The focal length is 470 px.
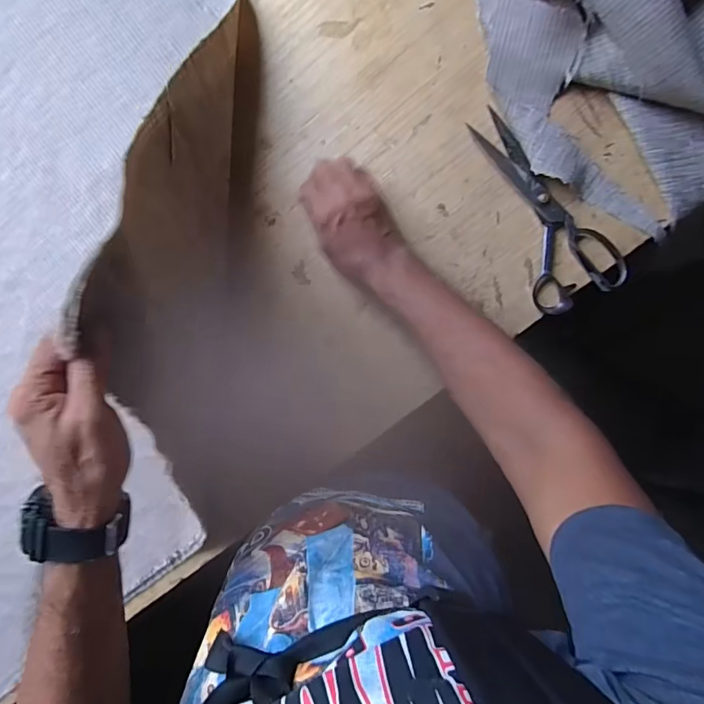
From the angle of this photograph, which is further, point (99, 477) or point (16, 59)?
point (16, 59)

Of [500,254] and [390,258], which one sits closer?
[390,258]

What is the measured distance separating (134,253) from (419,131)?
14.38 inches

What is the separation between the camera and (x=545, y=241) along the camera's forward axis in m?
0.55

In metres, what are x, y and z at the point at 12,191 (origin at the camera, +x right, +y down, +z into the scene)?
(-0.429, -0.202, 0.554)

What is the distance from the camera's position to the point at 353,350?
0.58 m

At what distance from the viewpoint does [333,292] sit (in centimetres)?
56.9

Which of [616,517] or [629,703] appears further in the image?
[616,517]

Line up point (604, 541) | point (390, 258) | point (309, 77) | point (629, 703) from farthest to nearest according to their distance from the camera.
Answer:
point (309, 77) > point (390, 258) > point (604, 541) > point (629, 703)

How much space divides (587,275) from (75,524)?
0.56m

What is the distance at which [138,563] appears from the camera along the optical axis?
1.963ft

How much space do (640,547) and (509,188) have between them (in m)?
0.41

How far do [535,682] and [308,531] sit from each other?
215 millimetres

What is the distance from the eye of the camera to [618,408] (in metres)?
1.60

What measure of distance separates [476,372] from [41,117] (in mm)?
588

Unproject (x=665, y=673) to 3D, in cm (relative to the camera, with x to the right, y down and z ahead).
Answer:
(13.0, 13.5, 20.6)

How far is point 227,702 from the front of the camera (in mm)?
273

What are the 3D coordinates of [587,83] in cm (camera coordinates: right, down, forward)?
(24.8, -28.8, 52.7)

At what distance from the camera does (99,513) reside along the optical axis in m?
0.30

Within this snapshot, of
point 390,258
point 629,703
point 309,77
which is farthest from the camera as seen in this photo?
point 309,77

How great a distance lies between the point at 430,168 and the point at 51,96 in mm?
465

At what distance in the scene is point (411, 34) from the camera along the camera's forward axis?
0.53m

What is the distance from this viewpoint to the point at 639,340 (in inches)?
58.76
